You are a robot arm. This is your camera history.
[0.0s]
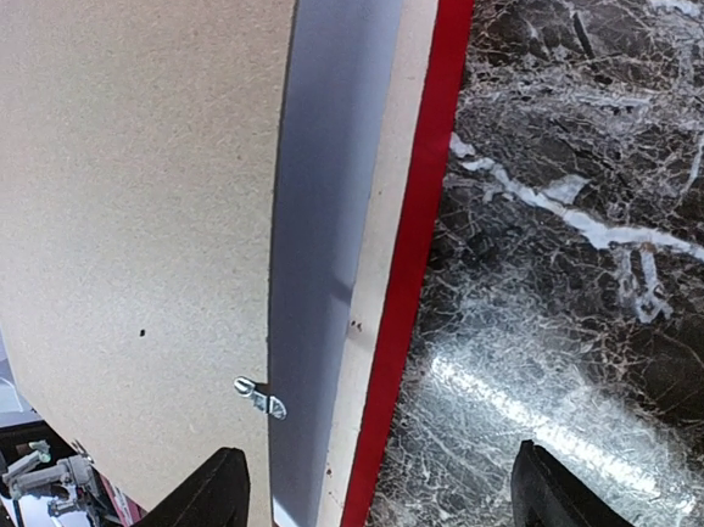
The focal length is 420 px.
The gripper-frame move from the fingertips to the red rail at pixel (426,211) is 1.6 cm right, 4.0 cm up and 7.7 cm forward.
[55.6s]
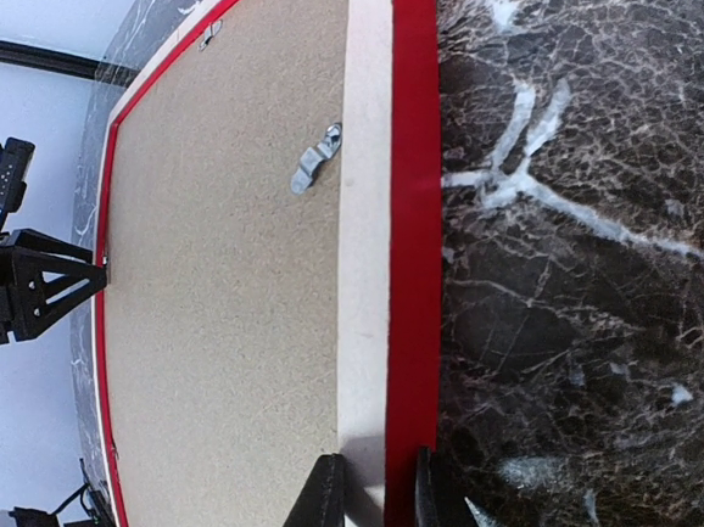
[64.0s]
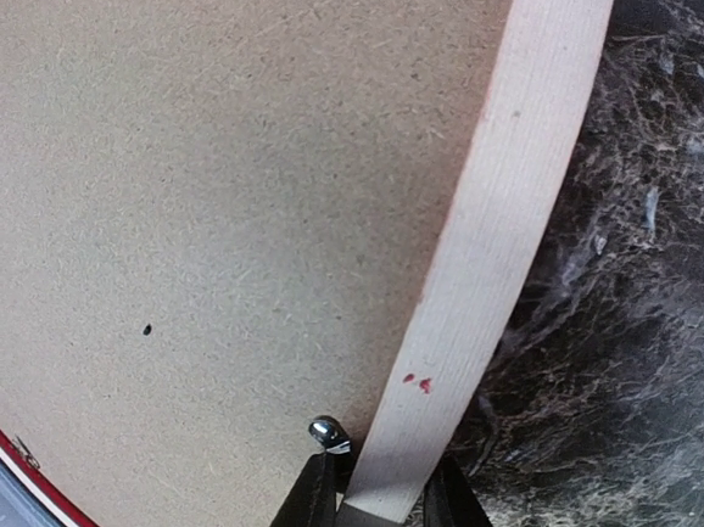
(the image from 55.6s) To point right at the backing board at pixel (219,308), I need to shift 6.4 cm left and 0.2 cm up.
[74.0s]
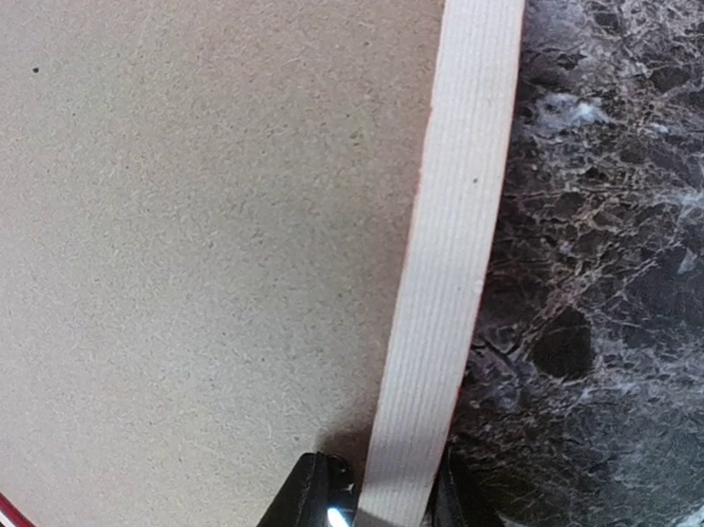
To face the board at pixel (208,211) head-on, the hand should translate 4.5 cm left and 5.5 cm up.
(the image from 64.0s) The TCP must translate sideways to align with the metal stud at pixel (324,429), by 1.4 cm left.
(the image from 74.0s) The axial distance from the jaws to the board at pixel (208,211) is 3.5 cm.
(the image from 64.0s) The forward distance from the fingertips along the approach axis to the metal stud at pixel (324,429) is 0.6 cm.
